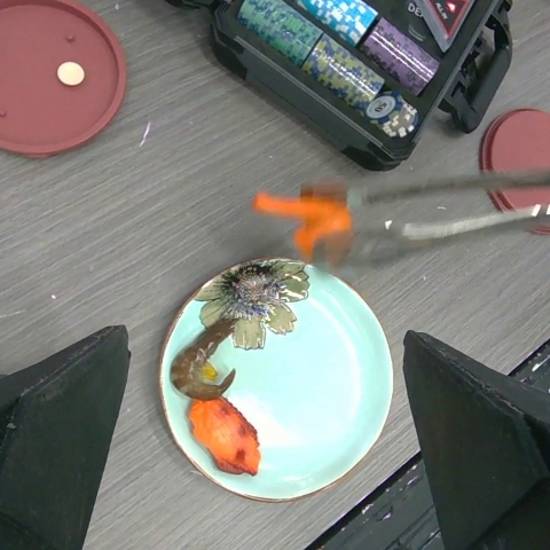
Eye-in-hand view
To measure how far the top lid near (31, 54) is from the gripper, holding the tape's zero end at the top lid near (31, 54), which way would the tape run as seen from the camera, left or right?

Right

Poking the top lid near (31, 54) so it moves away from the image's vertical centre line: right or left side?

Right

